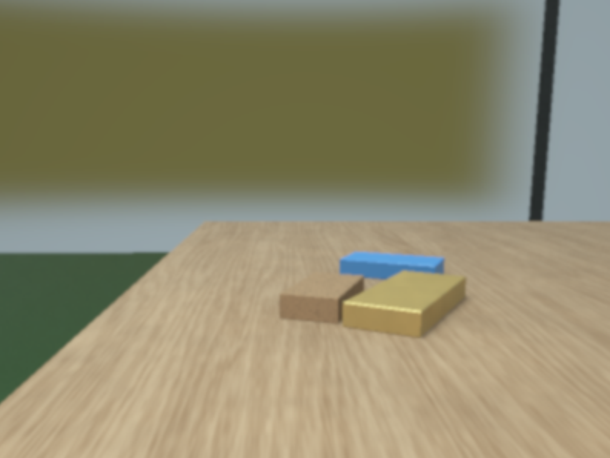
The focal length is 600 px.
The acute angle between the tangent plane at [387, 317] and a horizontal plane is 89°.
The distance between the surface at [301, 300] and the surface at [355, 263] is 7 inches.
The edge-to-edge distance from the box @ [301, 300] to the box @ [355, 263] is 3 inches.
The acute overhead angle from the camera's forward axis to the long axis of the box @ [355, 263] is 68°.
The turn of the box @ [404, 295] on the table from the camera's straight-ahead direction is 27°.
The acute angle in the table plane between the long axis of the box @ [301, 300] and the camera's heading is 18°.
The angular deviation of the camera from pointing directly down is 83°.
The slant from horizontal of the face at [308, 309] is 90°.
